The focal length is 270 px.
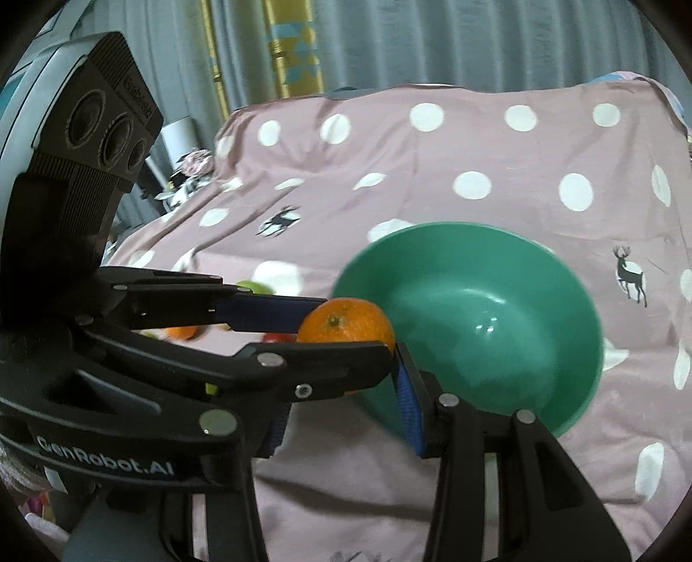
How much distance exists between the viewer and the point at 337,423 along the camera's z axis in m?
0.181

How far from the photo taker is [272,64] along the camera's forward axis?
2.530ft

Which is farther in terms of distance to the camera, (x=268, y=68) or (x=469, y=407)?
(x=268, y=68)

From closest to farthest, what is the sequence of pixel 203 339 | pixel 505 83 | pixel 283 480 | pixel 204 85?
pixel 283 480
pixel 203 339
pixel 505 83
pixel 204 85

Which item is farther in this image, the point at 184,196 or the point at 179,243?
the point at 184,196

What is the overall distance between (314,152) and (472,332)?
0.518 meters

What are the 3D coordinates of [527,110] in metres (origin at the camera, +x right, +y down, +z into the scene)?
(0.354, -0.341, 0.348)

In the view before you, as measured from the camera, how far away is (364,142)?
20.14 inches

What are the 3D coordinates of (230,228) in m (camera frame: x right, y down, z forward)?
(-0.204, -0.095, 0.425)

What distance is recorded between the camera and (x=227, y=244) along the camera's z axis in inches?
15.61

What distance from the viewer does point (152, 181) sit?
3.611 feet

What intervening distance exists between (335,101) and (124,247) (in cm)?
60.0

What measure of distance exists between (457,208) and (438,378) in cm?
29.5

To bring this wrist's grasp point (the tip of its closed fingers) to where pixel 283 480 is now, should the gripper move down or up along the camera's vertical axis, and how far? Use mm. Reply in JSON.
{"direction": "down", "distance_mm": 97}

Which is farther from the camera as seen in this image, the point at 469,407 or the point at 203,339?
the point at 203,339

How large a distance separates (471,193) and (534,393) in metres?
0.354

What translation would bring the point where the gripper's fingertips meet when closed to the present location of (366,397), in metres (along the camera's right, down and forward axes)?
(0.012, 0.043, 0.041)

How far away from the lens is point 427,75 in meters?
0.663

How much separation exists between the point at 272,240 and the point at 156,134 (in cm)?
31.1

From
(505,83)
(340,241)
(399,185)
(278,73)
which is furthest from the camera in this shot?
(278,73)

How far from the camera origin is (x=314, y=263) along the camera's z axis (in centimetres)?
34.3

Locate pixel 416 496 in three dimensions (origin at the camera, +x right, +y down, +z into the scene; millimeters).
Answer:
(47, 147, 134)

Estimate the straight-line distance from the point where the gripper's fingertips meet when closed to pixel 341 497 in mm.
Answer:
112

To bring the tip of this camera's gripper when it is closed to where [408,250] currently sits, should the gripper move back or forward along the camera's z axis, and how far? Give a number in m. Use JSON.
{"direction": "forward", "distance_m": 0.112}

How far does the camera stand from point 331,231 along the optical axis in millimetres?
396

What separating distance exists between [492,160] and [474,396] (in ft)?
1.381

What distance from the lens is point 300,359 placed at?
73 millimetres
